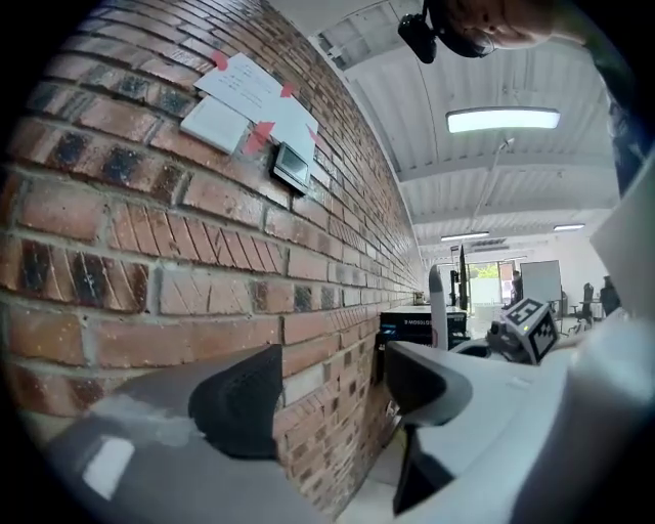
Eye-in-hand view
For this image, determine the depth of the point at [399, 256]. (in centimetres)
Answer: The camera is separated from the point at [399, 256] by 116.9 centimetres.
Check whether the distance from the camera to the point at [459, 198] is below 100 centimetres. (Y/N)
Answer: N
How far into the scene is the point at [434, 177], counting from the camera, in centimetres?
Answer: Seen from the camera, the point at [434, 177] lies at a depth of 169.9 centimetres.
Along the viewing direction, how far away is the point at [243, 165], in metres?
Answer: The point at [243, 165] appears at a camera distance of 0.192 metres.
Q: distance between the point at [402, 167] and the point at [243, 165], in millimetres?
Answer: The distance of the point at [402, 167] from the point at [243, 165] is about 2293 millimetres.
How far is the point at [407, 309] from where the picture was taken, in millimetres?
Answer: In this image, the depth of the point at [407, 309] is roughly 732 millimetres.
